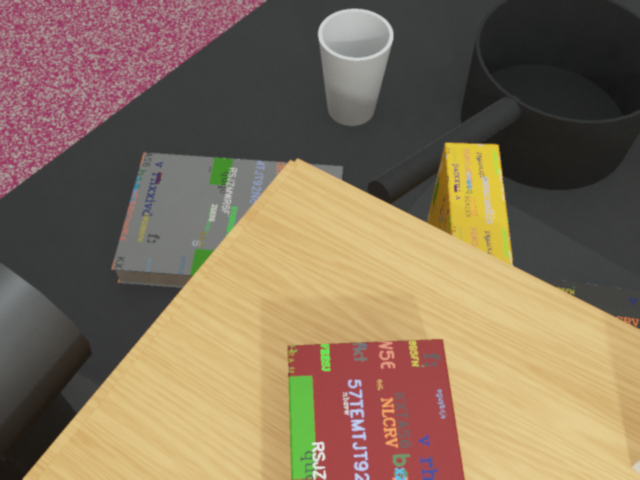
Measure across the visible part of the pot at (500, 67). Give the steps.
Actual span ~ 16.1 cm
Edges: (495, 6), (510, 178)
Span in the image = sqrt((510 - 495)**2 + (178 - 6)**2) = 173 px
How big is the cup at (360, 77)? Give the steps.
Actual span ~ 10.6 cm
Edges: (352, 9), (366, 121)
Span in the image = sqrt((366 - 352)**2 + (121 - 9)**2) = 113 px
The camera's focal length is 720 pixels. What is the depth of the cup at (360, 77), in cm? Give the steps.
Distance = focal length * actual span / span in the image = 720 * 10.6 / 113 = 67.5 cm
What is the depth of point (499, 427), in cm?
33.7
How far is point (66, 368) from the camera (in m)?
0.40
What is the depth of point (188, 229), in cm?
62.1
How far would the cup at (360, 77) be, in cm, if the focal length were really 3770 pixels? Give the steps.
Distance = focal length * actual span / span in the image = 3770 * 10.6 / 113 = 353.6 cm
